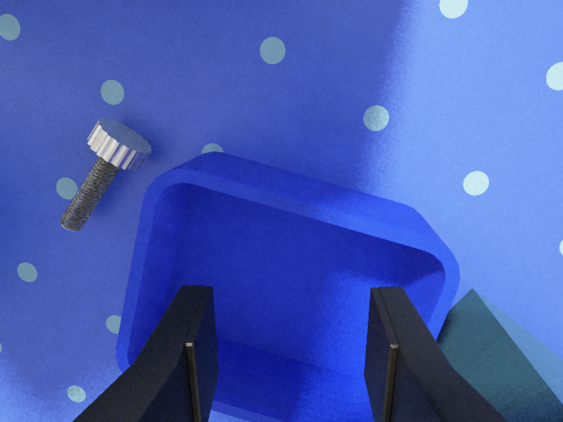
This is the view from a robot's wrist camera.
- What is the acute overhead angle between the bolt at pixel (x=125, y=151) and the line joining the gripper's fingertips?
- 53 degrees
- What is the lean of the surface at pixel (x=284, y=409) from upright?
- 0 degrees
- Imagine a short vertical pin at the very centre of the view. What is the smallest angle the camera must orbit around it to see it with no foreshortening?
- 74 degrees
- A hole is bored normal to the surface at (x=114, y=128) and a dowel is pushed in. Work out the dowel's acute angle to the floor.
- 0 degrees
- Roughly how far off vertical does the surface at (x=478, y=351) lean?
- 0 degrees
